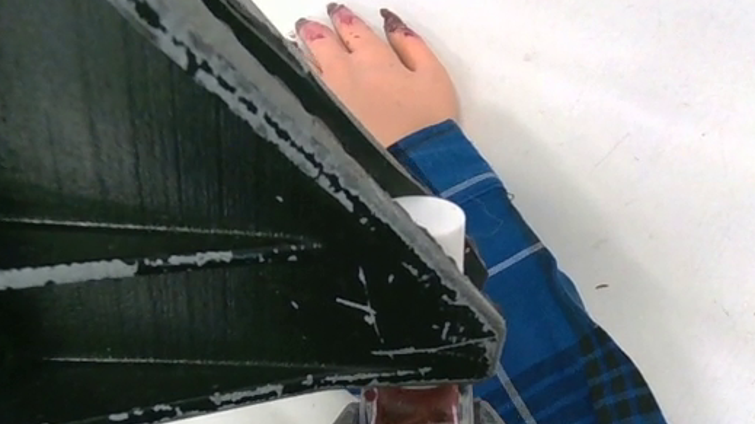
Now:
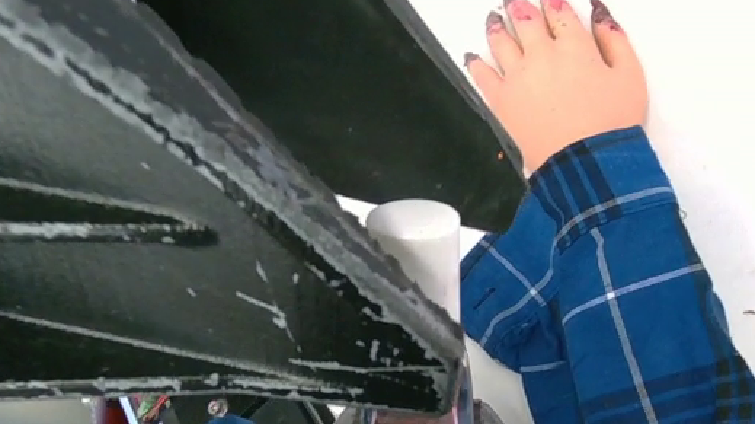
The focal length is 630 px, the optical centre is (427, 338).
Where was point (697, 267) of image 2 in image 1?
[537, 246]
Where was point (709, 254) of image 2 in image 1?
[544, 233]
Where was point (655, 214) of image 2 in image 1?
[484, 202]
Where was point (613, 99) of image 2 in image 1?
[420, 99]
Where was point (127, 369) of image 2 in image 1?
moved
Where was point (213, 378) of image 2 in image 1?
moved
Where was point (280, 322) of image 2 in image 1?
moved
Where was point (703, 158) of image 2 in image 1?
[522, 144]
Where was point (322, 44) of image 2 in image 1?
out of view
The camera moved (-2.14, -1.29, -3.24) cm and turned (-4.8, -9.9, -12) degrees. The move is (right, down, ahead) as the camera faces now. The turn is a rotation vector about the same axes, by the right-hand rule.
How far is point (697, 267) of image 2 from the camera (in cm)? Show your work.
Same point in image 1: (537, 246)
Lens distortion: small
With the camera's turn undone = (537, 246) rotated by (4.8, 9.9, 12) degrees = (680, 224)
Parallax in y = 224 - 267 = -43 px
Pixels from centre = 224 - 338 = -114 px
Depth = (focal length * move down - pixels from centre * move ahead) / parallax = (630 * (-1.29) - (-114) * (-3.24)) / (-43) = (-812.7 - 369.36) / (-43) = -1182.06 / (-43) = 27.5 cm
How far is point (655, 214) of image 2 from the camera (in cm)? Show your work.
Same point in image 1: (484, 202)
Lens distortion: small
With the camera's turn undone = (484, 202) rotated by (4.8, 9.9, 12) degrees = (633, 168)
Parallax in y = 168 - 214 = -46 px
Pixels from centre = 168 - 338 = -170 px
Depth = (focal length * move down - pixels from centre * move ahead) / parallax = (630 * (-1.29) - (-170) * (-3.24)) / (-46) = (-812.7 - 550.8) / (-46) = -1363.5 / (-46) = 29.6 cm
